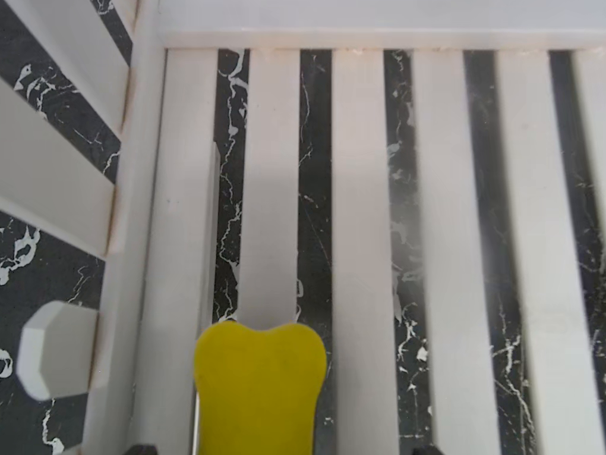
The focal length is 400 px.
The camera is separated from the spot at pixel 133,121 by 133 millimeters.
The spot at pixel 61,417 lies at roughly 239 millimeters from the camera.
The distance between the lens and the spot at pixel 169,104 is 150 millimeters.
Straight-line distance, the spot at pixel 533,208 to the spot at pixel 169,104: 134 millimeters.
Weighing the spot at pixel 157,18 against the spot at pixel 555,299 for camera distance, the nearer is the spot at pixel 555,299.
